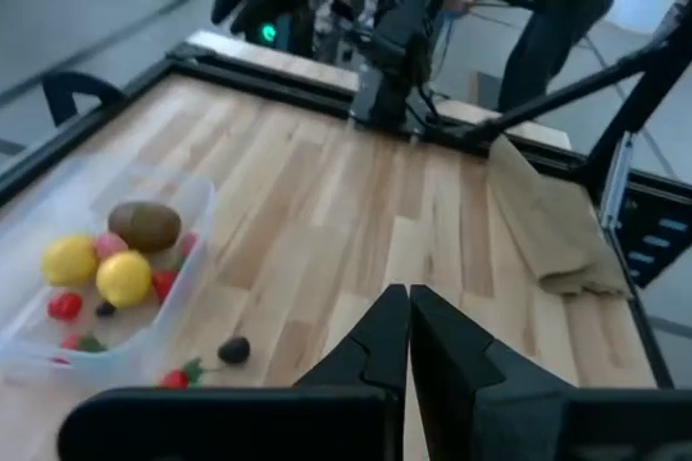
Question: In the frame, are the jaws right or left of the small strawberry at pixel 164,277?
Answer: Right.

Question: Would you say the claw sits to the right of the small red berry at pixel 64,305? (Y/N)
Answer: Y.

